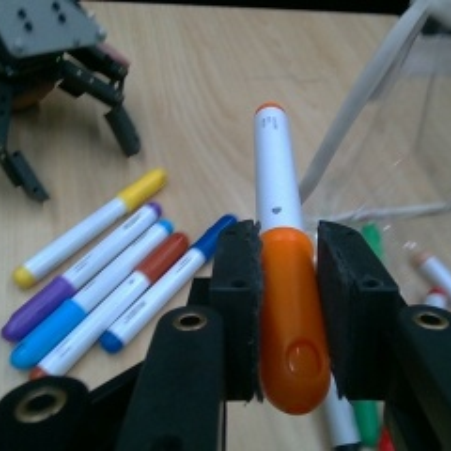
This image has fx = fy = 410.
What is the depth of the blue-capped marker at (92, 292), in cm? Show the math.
Actual size ≈ 13.2 cm
Endpoints: (14, 365), (168, 222)
Size in the image = √((168 - 14)² + (365 - 222)²) = 210 px
Depth = focal length × actual size / size in the image = 410 × 13.2 / 210 = 25.8 cm
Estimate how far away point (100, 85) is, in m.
0.321
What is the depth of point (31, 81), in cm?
29.7
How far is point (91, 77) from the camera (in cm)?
31.5
